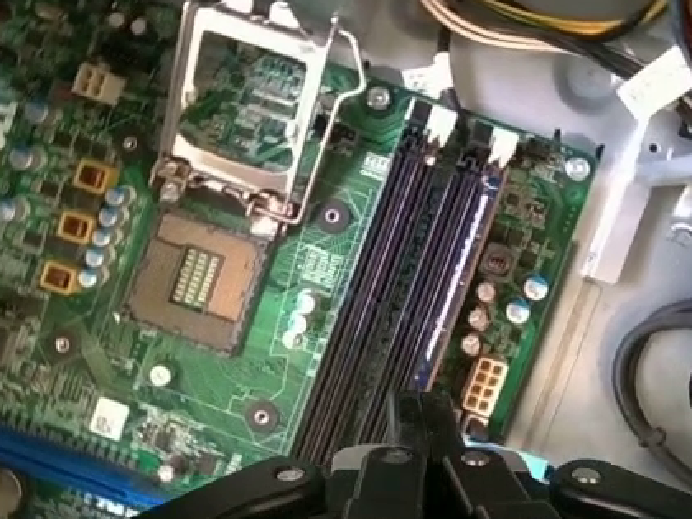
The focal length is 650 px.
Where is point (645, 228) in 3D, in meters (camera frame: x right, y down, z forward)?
(0.109, -0.011, 0.232)

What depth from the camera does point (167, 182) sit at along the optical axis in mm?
227

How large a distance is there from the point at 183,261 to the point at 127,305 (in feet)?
0.081

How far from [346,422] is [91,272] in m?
0.101

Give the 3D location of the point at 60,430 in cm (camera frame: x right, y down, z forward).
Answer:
(-10.2, 6.1, 24.0)

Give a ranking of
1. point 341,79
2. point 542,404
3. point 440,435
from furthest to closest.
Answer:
point 542,404 > point 341,79 > point 440,435

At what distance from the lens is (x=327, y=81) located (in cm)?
21.7

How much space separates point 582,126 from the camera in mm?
228

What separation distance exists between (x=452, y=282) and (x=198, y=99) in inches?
4.21

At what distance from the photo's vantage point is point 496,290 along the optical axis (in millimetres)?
219

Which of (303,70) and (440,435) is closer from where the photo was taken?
(440,435)

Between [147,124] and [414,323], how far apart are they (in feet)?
0.378

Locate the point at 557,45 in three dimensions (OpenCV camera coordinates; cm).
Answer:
(7.2, -7.3, 21.5)

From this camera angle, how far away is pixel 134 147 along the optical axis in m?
0.228

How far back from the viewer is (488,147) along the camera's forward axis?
0.204 m

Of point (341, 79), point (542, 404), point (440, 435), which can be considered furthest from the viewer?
point (542, 404)

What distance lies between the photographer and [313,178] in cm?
21.5

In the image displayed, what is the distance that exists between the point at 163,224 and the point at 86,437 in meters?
0.082

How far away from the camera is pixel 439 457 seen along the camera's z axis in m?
0.127

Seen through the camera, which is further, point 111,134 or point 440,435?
point 111,134

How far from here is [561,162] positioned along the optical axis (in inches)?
8.66

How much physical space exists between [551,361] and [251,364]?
0.108m

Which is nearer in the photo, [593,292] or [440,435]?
[440,435]
